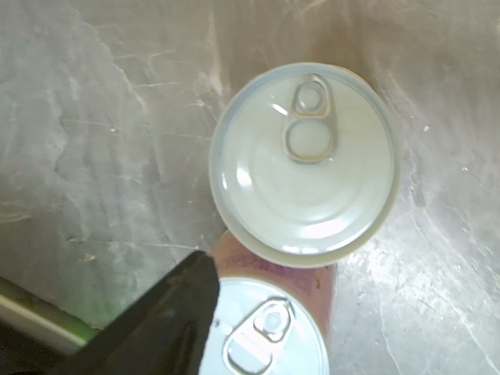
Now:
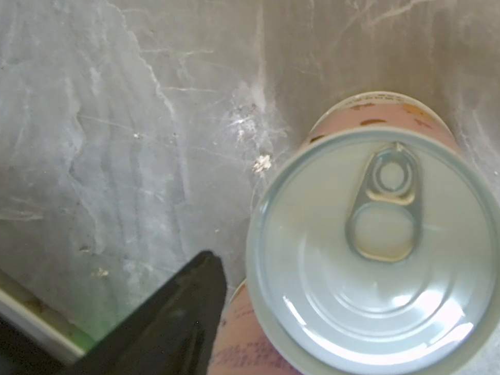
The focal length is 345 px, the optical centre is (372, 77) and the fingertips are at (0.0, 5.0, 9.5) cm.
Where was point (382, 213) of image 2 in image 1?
[307, 127]
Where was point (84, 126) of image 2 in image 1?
[66, 129]
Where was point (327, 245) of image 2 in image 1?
[269, 158]
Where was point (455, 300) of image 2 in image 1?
[368, 184]
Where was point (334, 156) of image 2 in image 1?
[267, 91]
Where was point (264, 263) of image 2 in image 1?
[224, 178]
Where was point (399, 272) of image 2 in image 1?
[324, 169]
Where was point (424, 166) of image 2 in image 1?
[332, 88]
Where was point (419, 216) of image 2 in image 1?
[334, 124]
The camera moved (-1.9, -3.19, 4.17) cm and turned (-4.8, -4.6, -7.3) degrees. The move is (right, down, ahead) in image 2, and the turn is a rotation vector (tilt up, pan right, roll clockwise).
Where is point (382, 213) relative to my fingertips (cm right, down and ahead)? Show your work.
Match in image 1: (307, 127)
Lens distortion: small
With the camera's turn undone = (307, 127) rotated by (4.8, 4.6, 7.3) degrees = (332, 91)
Shift in y = 91 - 213 = -122 px
Pixels from centre = 91 - 77 = 14 px
Depth = (focal length * move down - pixels from centre * move ahead) / shift = (345 * (-3.19) - 14 * 4.17) / (-122) = (-1100.55 - 58.38) / (-122) = -1158.93 / (-122) = 9.5 cm
Right of the camera: about 0.3 cm
Down from the camera: about 3.5 cm
From the fingertips = (right, down, depth) - fingertips = (0.3, 3.5, 9.5) - (0.0, 5.0, 9.5) = (0.3, -1.5, 0.0) cm
Is that point where the fingertips would close? maybe
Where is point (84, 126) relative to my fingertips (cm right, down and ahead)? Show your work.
Match in image 1: (66, 129)
Lens distortion: small
With the camera's turn undone = (66, 129) rotated by (4.8, 4.6, 7.3) degrees = (111, 63)
Shift in y = 63 - 126 = -63 px
Pixels from centre = 63 - 77 = -14 px
Depth = (focal length * move down - pixels from centre * move ahead) / shift = (345 * (-3.19) - (-14) * 4.17) / (-63) = (-1100.55 - (-58.38)) / (-63) = -1042.17 / (-63) = 16.5 cm
Right of the camera = (x - centre x) * depth / focal length = (84 - 372) * 16.5 / 345 = -13.8 cm
Down from the camera = (y - centre y) * depth / focal length = (126 - 77) * 16.5 / 345 = 2.3 cm
From the fingertips = (right, down, depth) - fingertips = (-13.8, 2.3, 16.5) - (0.0, 5.0, 9.5) = (-13.8, -2.7, 7.0) cm
Is that point where the fingertips would close? no
